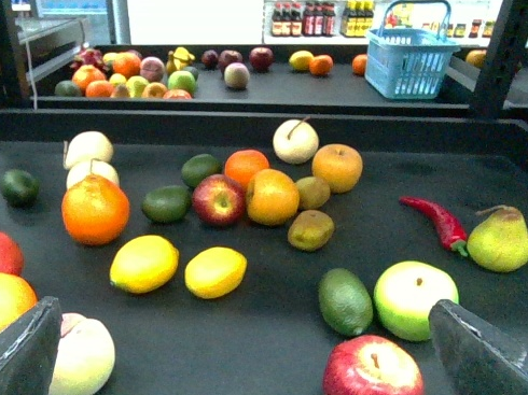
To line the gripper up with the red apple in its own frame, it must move twenty-two centimetres down.
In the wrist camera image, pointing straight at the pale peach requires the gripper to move down.
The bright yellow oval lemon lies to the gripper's left.
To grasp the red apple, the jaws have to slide right.
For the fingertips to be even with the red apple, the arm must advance sixteen centimetres.
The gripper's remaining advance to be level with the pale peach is twenty centimetres.
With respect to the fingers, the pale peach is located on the left.
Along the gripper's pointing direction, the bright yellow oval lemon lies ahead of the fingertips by thirty-six centimetres.
